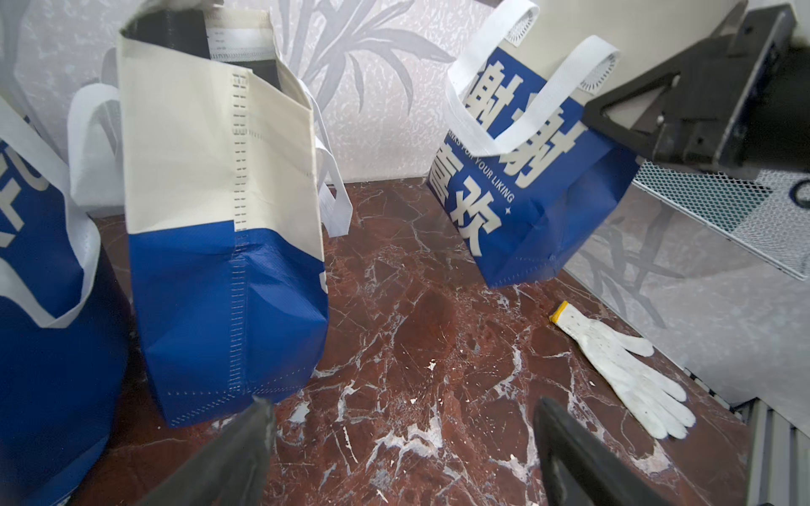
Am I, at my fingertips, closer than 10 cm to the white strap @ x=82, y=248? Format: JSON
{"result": false}

